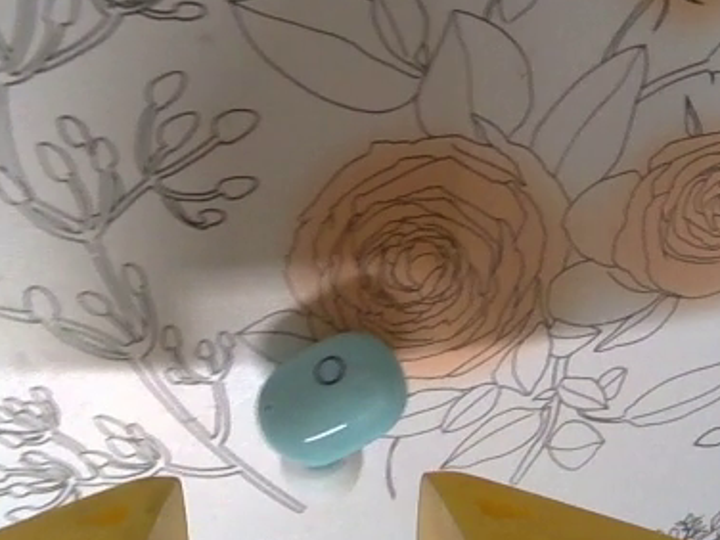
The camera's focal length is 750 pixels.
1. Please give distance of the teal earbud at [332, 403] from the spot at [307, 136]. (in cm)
3.7 centimetres
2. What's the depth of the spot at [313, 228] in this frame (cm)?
10.3 centimetres
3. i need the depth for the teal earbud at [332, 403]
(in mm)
106 millimetres
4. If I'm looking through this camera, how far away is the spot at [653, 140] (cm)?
10.4 centimetres
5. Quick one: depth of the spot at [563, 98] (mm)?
100 millimetres
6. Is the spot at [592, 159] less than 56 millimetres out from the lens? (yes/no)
no
